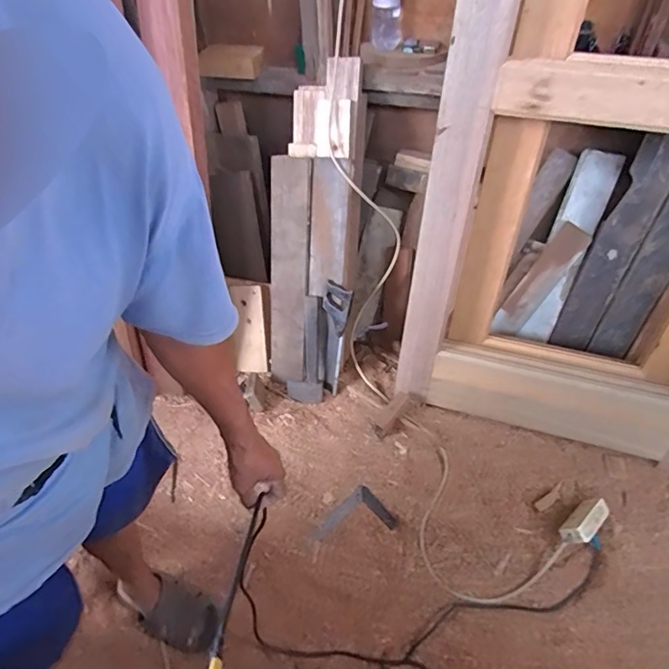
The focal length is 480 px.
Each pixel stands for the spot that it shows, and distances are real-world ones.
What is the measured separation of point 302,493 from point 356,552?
198 mm

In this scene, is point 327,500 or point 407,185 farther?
point 407,185

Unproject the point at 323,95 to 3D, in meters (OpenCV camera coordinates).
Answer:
(-0.030, -0.632, 1.261)

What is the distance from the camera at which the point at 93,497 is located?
57.0 cm

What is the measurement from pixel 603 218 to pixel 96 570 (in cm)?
156.8

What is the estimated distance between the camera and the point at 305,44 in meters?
1.276

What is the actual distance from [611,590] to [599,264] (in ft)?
2.686

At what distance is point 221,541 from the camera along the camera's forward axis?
3.896 feet

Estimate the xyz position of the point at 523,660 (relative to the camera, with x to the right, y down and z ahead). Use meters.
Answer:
(0.399, 0.689, 1.009)

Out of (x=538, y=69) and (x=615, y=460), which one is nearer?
(x=538, y=69)

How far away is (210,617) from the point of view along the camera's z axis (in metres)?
1.106

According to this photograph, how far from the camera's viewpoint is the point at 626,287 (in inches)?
51.59

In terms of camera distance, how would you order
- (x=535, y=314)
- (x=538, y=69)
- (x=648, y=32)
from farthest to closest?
(x=535, y=314) → (x=648, y=32) → (x=538, y=69)

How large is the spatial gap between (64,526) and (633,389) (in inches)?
48.65

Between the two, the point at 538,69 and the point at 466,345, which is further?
the point at 466,345

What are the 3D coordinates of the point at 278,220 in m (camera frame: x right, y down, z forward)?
(-0.158, -0.321, 1.346)

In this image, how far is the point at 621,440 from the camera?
4.134 feet

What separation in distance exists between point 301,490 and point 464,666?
0.526 meters

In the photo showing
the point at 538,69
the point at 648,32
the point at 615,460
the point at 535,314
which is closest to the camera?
the point at 538,69

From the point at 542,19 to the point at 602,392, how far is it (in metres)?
0.851

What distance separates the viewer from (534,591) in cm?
108.4

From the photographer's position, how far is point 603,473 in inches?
50.09

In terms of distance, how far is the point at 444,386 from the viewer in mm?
1325
